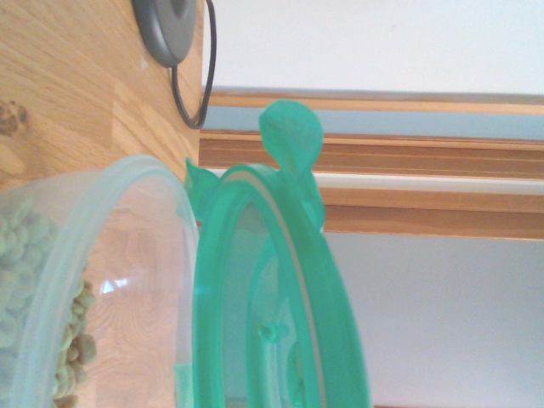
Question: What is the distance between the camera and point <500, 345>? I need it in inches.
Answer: 90.2 in

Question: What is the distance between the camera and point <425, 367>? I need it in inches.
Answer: 90.6 in

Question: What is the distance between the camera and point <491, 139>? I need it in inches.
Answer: 72.2 in

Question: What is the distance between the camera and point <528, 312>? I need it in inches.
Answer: 89.7 in

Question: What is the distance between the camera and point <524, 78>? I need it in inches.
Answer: 35.6 in

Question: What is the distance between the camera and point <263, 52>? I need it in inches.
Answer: 33.9 in

